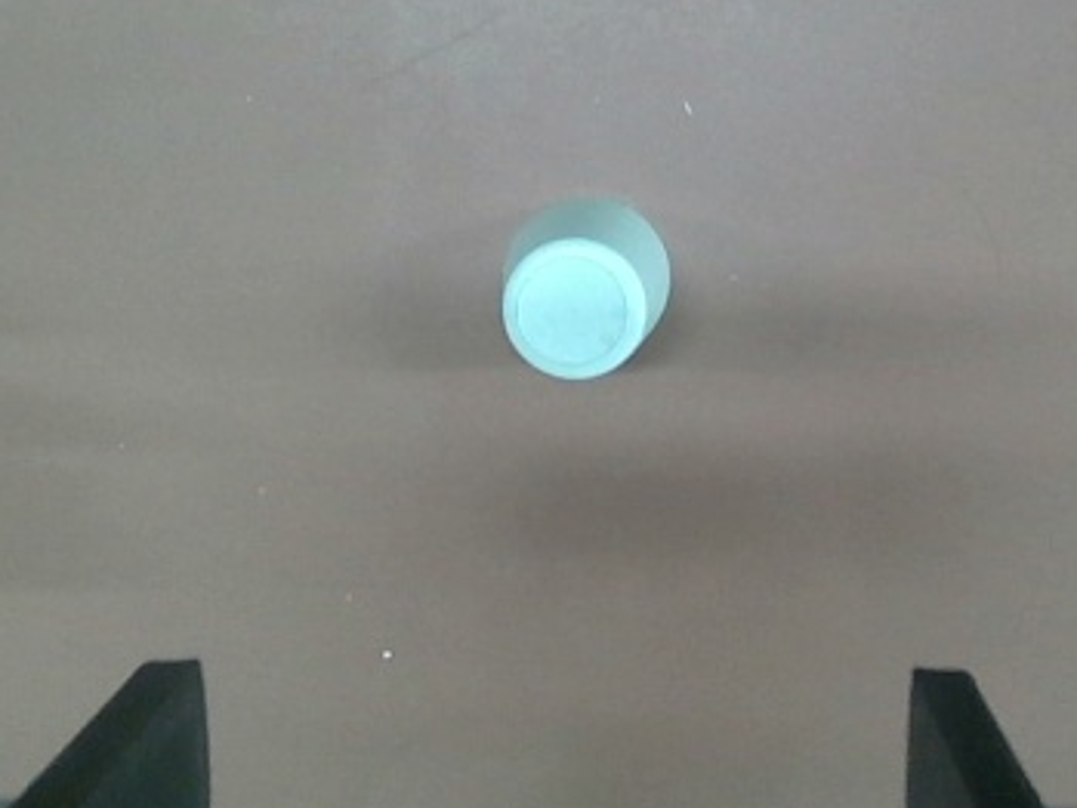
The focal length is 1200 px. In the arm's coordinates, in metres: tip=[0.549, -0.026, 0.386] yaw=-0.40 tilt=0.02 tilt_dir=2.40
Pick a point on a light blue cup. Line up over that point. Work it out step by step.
Light blue cup: at (590, 260)
Spot straight below the gripper: (629, 331)
Offset right in the picture ≈ -0.014 m
Offset up in the picture ≈ 0.029 m
Picture right, in the arm's axes = (cos(yaw), sin(yaw)) = (cos(-0.40), sin(-0.40)) = (0.921, -0.389)
Picture up, in the arm's axes = (-sin(yaw), cos(yaw)) = (0.389, 0.921)
Move = offset right × picture right + offset up × picture up = -0.014 × (0.921, -0.389) + 0.029 × (0.389, 0.921) = (-0.002, 0.032) m
Goal = tip + move = (0.549, -0.026) + (-0.002, 0.032) = (0.547, 0.006) m
Length of the move = √((-0.002)² + 0.032²) = 0.032 m
Lined up before moving (within 0.02 m)? 0.032 ≥ 0.02, so no
